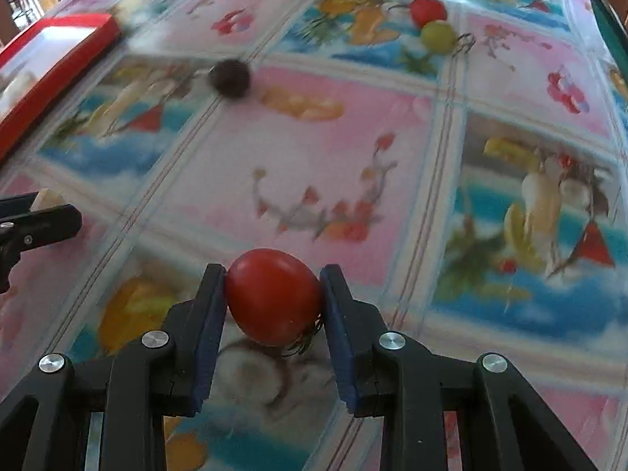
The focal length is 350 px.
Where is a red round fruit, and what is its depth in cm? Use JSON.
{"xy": [273, 295], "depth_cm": 9.9}
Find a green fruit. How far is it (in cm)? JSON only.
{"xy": [437, 36], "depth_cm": 21.2}
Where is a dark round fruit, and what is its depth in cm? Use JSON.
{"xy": [229, 76], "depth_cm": 21.0}
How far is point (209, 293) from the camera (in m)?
0.09
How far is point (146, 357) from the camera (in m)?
0.07
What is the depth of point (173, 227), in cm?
17.4
